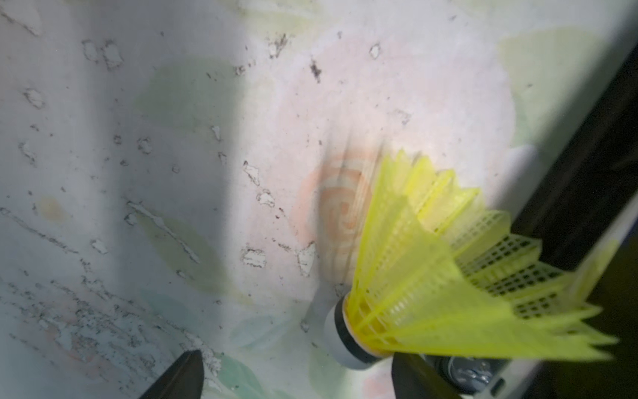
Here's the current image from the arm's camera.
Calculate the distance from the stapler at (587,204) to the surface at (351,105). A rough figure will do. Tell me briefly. Around 0.09 meters, point to point.
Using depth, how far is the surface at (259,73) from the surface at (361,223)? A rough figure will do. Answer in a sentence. I get 0.07 meters.
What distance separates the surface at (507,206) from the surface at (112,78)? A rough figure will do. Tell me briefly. approx 0.16 meters
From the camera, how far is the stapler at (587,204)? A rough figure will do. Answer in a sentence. That's 0.10 meters.
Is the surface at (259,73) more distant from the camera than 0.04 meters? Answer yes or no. yes
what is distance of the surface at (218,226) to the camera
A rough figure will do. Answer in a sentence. That's 0.11 meters.
